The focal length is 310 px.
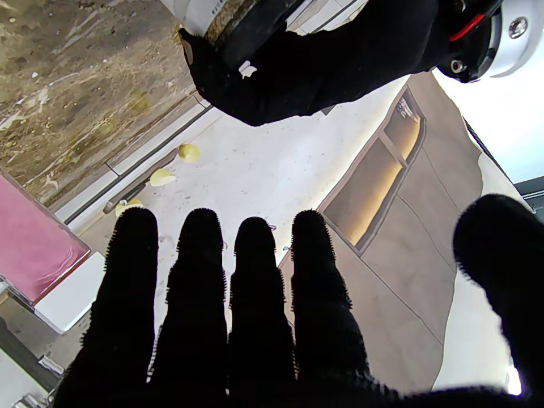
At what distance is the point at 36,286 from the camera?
0.739 feet

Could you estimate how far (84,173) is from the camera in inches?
17.23

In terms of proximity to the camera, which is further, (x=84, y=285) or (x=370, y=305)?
(x=370, y=305)

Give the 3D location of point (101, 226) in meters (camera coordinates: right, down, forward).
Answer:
(-0.285, 0.037, 0.509)

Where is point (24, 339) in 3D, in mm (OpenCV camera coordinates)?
(-351, 192, 425)

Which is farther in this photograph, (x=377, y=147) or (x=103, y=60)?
(x=377, y=147)

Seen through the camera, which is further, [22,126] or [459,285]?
[459,285]

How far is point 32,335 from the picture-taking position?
1.412 ft

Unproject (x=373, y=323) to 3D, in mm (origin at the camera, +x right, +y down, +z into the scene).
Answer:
(218, 257, 670)

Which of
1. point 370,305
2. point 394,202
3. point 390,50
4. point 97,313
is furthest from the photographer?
point 394,202

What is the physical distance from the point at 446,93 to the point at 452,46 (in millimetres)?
1072

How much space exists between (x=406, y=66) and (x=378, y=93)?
2.477 ft

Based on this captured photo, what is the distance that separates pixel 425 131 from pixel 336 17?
1.411 ft

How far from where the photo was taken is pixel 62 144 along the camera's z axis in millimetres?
307

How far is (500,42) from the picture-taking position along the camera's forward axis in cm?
19.3

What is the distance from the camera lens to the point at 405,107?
3.101 feet

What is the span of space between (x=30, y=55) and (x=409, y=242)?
0.812 meters

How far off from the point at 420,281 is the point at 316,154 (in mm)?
410

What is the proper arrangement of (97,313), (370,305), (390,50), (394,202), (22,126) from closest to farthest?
(97,313)
(390,50)
(22,126)
(370,305)
(394,202)

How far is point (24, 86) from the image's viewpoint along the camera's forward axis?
19.8 cm

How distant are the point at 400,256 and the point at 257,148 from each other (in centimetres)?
43.9

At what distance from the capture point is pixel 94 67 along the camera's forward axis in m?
0.245

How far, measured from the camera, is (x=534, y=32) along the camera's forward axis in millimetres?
189
